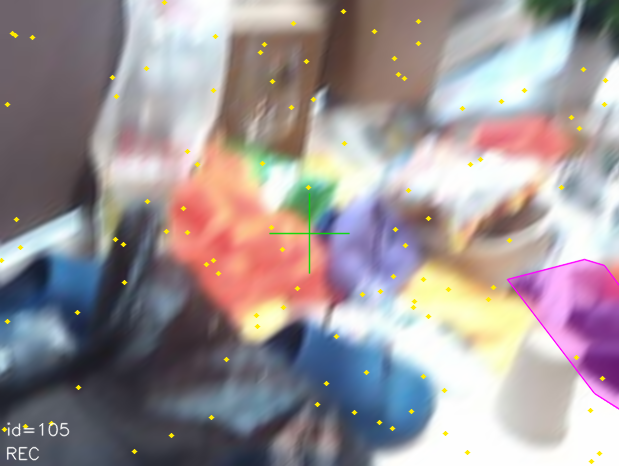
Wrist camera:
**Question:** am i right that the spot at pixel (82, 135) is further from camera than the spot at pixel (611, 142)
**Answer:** no

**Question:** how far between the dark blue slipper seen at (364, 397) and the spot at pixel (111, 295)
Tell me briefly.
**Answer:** approx 390 millimeters

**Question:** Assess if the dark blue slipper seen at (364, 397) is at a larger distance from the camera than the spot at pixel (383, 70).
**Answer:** no

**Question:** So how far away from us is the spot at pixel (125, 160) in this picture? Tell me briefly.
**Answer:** Maybe 990 millimeters.

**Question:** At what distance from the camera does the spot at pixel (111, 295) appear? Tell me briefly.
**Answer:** Maybe 543 millimeters.

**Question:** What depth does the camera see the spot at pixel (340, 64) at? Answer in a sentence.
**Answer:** I'd say 1389 millimeters.

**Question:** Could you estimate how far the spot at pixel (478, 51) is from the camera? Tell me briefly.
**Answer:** Estimated at 1762 millimeters.

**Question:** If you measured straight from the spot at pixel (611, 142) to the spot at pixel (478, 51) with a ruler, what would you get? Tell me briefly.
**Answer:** Around 496 millimeters.

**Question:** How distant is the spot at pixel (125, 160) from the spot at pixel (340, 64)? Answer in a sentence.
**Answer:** The distance is about 500 millimeters.

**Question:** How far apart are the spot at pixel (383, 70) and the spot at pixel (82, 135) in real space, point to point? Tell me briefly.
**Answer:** 517 millimeters

